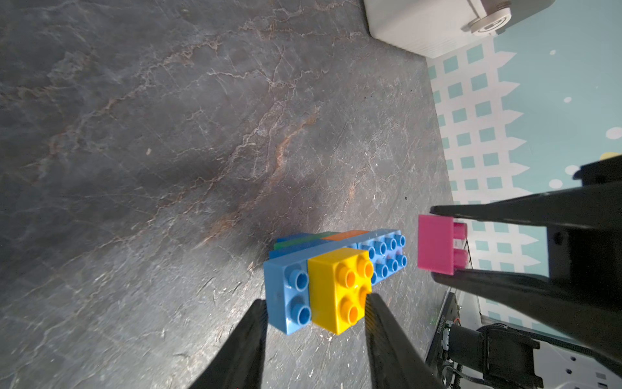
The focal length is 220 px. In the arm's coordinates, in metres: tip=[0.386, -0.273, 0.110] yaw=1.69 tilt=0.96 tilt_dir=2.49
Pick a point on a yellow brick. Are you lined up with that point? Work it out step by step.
Yellow brick: at (336, 289)
Going straight down, the gripper lands at: (290, 302)
Offset right in the image ≈ 0.015 m
Offset up in the image ≈ 0.006 m
Image right, in the arm's axes = (cos(yaw), sin(yaw)) = (cos(1.69), sin(1.69)) = (-0.119, 0.993)
Image up, in the arm's axes = (-sin(yaw), cos(yaw)) = (-0.993, -0.119)
Move = offset right × image right + offset up × image up = 0.015 × (-0.119, 0.993) + 0.006 × (-0.993, -0.119) = (-0.008, 0.014) m
Target = tip + move = (0.386, -0.273) + (-0.008, 0.014) = (0.378, -0.259) m
Distance to move = √((-0.008)² + 0.014²) = 0.016 m
Lined up (within 0.02 m)? 0.016 < 0.02, so yes
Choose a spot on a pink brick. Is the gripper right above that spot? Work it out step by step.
Pink brick: at (435, 247)
Going straight down, the gripper lands at: (290, 302)
Offset right in the image ≈ 0.076 m
Offset up in the image ≈ 0.023 m
Image right, in the arm's axes = (cos(yaw), sin(yaw)) = (cos(1.69), sin(1.69)) = (-0.119, 0.993)
Image up, in the arm's axes = (-sin(yaw), cos(yaw)) = (-0.993, -0.119)
Move = offset right × image right + offset up × image up = 0.076 × (-0.119, 0.993) + 0.023 × (-0.993, -0.119) = (-0.032, 0.073) m
Target = tip + move = (0.386, -0.273) + (-0.032, 0.073) = (0.354, -0.200) m
Distance to move = √((-0.032)² + 0.073²) = 0.080 m
Lined up (within 0.02 m)? 0.080 ≥ 0.02, so no
